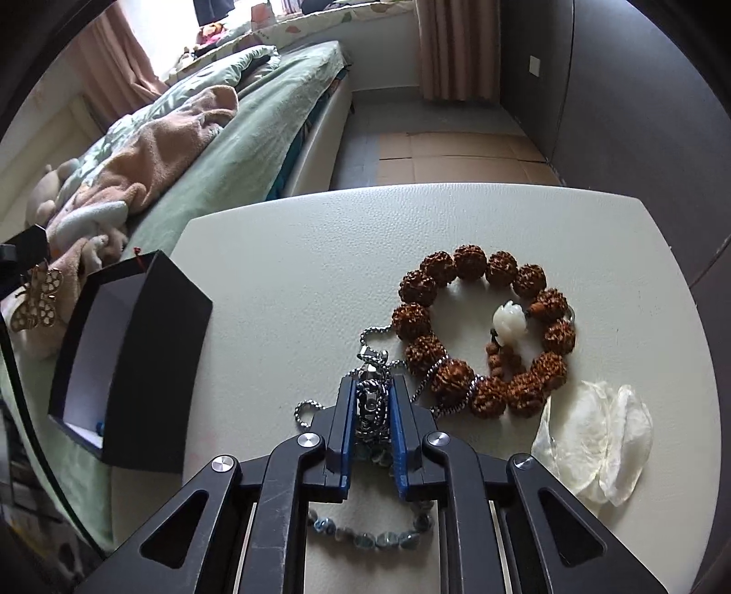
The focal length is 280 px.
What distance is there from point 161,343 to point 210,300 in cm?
5.3

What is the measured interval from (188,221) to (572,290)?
0.337 meters

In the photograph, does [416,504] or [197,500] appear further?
[416,504]

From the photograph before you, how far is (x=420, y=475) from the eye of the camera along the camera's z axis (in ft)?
0.219

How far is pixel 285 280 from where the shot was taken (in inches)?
6.60

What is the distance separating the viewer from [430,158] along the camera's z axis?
36.20 inches

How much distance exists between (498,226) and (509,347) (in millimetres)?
84

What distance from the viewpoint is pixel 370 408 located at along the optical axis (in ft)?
0.369

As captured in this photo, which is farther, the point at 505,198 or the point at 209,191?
the point at 209,191

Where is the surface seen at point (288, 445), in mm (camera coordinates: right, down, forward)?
(-24, 39, 74)

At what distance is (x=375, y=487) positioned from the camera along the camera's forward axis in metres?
0.107

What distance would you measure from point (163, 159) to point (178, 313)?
0.328m

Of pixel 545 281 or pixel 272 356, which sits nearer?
pixel 545 281

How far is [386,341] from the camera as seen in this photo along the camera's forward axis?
13.9 cm

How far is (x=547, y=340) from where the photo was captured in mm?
112

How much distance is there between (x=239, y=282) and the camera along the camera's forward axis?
0.174 meters

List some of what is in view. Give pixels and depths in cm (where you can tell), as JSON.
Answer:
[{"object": "silver chain pendant", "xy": [372, 393]}, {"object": "bench", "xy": [297, 283], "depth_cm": 16.5}]

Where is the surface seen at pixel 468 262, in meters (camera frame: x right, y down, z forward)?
(0.050, -0.026, 0.135)
